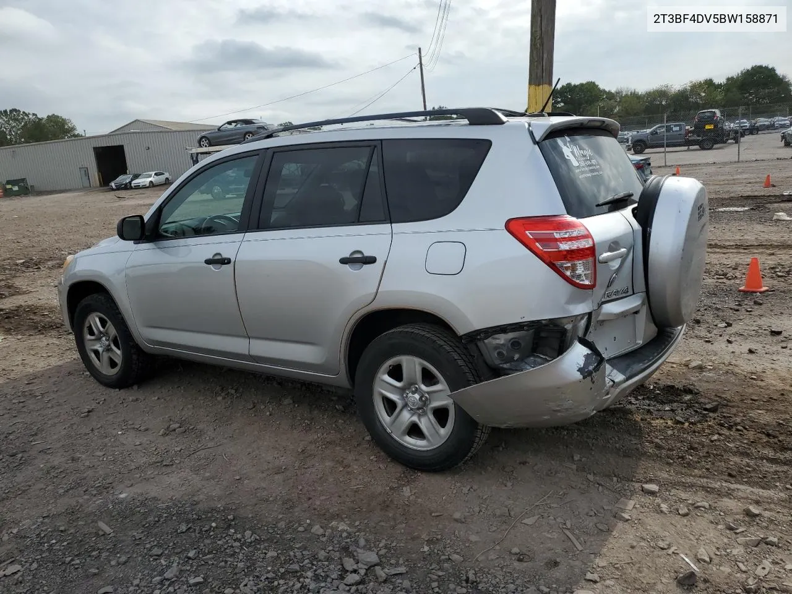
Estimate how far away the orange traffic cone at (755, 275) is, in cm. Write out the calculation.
Edges: (753, 257), (753, 293)
Actual size ~ 36.9 cm
Size in pixels = 293 - 257 = 36 px
Focal length ~ 630 px
Distance from the camera = focal length * actual size / size in pixels = 630 * 36.9 / 36 = 645.8 cm
